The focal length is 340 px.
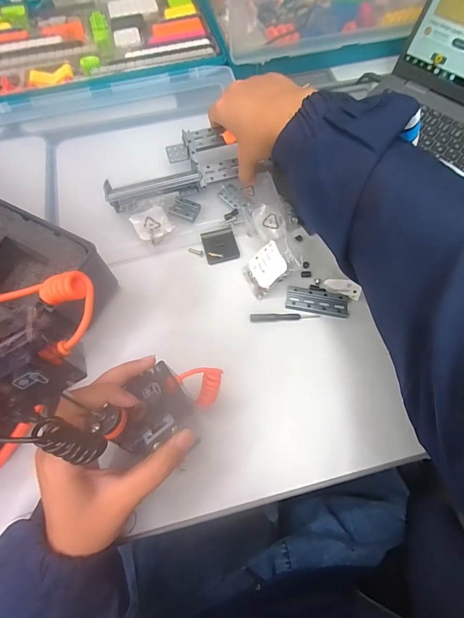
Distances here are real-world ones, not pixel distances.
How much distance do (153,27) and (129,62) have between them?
0.090m

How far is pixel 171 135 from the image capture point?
1.533ft

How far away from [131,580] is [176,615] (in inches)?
2.69

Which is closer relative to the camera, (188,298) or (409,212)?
(409,212)

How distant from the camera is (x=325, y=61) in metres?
0.505

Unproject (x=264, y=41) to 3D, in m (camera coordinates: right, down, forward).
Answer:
(0.047, -0.380, 0.483)

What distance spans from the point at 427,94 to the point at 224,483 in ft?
1.809

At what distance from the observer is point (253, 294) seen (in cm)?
36.6

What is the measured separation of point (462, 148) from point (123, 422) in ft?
1.632

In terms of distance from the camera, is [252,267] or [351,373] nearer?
[351,373]

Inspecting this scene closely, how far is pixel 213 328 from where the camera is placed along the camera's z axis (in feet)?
1.157

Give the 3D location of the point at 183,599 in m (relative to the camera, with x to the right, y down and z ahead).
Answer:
(-0.054, 0.326, 0.375)

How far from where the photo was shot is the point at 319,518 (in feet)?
1.369

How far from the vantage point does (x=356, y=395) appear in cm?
31.5

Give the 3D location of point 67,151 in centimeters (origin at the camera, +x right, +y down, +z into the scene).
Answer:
(-22.0, -21.1, 45.5)

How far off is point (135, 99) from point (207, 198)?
7.59 inches

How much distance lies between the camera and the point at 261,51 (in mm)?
477

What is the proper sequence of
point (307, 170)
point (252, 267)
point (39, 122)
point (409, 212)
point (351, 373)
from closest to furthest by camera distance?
point (409, 212), point (307, 170), point (351, 373), point (252, 267), point (39, 122)

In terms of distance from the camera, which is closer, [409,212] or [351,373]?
[409,212]

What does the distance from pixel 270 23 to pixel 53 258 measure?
497mm

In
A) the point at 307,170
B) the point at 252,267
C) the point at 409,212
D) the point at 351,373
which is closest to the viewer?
the point at 409,212

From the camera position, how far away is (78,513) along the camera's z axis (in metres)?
0.219

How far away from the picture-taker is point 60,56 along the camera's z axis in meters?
0.485
